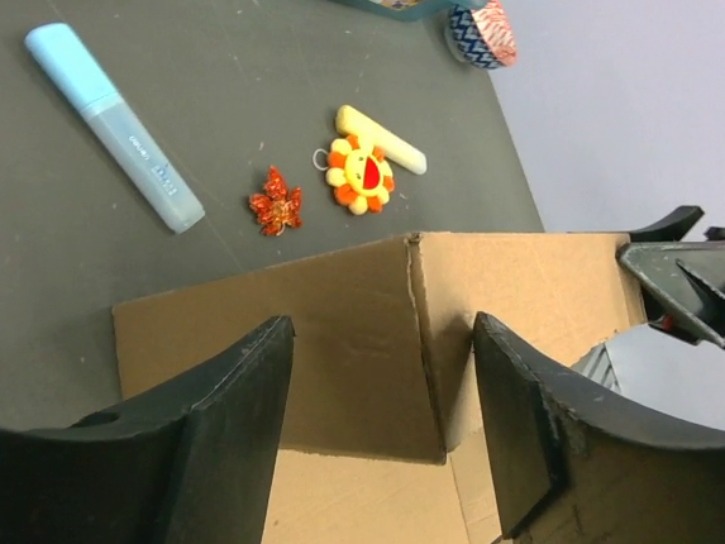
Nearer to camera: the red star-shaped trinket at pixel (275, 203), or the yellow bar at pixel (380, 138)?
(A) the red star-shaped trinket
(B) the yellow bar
(A) the red star-shaped trinket
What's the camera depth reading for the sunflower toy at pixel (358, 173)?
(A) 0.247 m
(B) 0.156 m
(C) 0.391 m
(C) 0.391 m
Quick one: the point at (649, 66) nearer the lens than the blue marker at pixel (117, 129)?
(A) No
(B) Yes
(A) No
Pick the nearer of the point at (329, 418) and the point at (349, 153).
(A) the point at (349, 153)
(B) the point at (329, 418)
(B) the point at (329, 418)
